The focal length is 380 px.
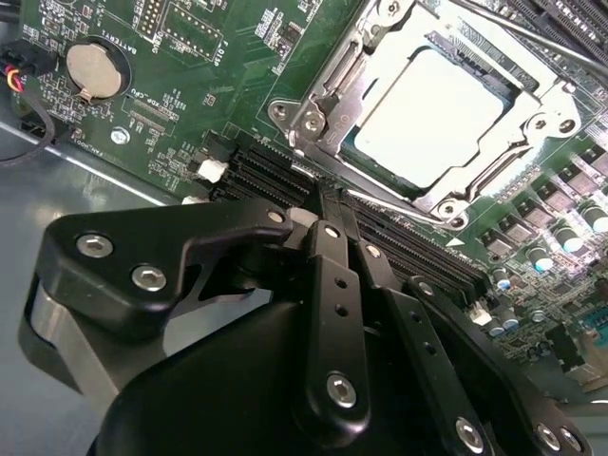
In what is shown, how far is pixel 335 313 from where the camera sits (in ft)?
0.263

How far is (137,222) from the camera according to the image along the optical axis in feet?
0.266

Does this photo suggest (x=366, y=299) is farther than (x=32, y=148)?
No

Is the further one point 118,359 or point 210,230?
point 210,230

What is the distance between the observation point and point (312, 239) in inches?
4.37

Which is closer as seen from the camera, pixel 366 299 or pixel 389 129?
pixel 366 299

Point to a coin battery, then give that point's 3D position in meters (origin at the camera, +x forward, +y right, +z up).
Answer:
(93, 68), at (0.137, -0.076, 0.058)

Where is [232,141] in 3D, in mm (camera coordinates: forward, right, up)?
(146, -27, 33)

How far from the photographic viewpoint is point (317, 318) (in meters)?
0.076

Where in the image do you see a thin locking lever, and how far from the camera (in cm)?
(399,210), 16.8 cm

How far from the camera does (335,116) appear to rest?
13.9 cm

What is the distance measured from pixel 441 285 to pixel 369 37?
12.6 centimetres

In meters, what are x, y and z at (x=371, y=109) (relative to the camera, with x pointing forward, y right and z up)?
(0.137, 0.025, 0.042)

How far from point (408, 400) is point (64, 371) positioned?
0.227ft

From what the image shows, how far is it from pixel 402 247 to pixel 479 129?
0.217 ft

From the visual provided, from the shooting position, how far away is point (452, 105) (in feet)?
0.437

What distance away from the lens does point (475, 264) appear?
0.188 metres

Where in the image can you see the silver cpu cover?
(328, 80)

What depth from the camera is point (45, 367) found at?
0.077 m

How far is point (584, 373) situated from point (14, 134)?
0.956ft
